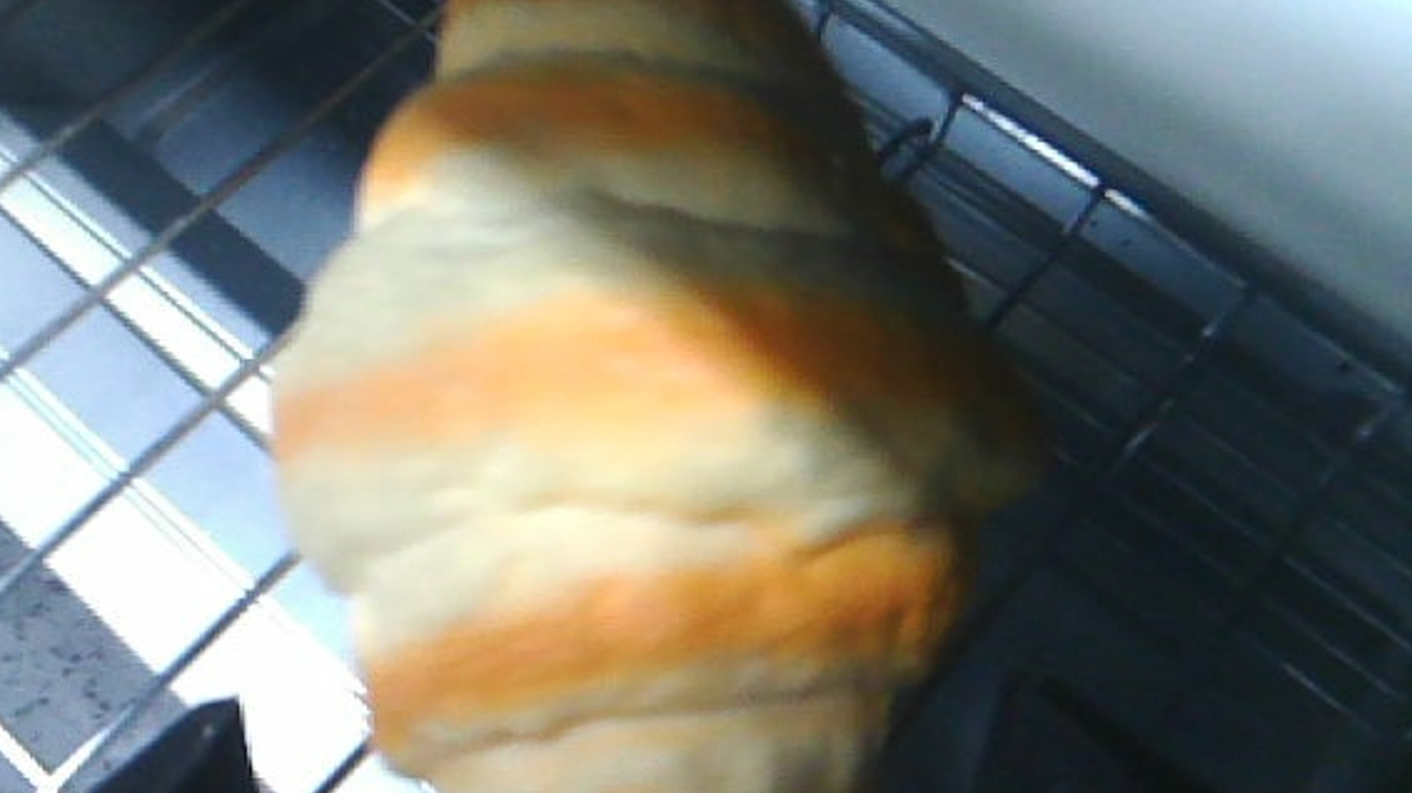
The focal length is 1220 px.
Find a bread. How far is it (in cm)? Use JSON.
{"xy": [619, 495], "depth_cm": 10.8}
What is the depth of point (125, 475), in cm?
19.1
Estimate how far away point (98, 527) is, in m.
0.193
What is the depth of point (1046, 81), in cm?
18.9
